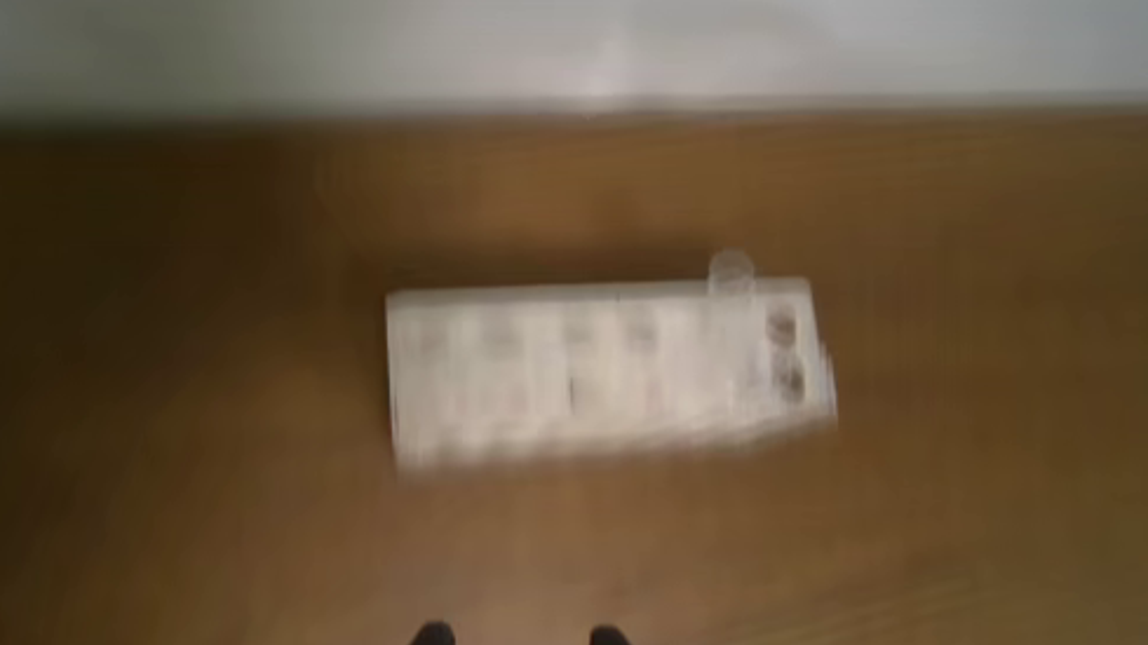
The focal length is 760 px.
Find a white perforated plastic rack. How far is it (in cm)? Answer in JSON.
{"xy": [674, 364], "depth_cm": 30.6}
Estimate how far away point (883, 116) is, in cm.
45.8
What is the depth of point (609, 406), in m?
0.301
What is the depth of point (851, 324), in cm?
42.3
